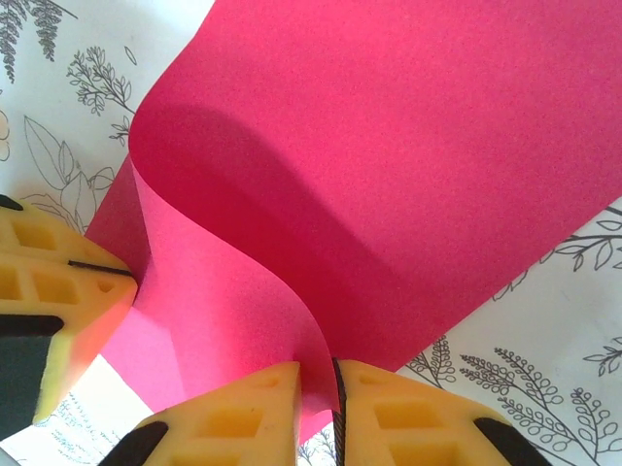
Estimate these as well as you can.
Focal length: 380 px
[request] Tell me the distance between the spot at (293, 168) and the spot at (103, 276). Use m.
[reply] It's about 0.06 m.
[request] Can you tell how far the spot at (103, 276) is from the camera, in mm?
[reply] 108 mm.
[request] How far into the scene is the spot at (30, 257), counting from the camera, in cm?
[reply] Somewhere near 9 cm.
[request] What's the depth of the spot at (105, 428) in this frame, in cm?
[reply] Around 14 cm.
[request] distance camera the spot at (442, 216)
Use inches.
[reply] The spot at (442, 216) sits about 3 in away.
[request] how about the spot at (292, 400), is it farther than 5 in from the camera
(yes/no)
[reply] No
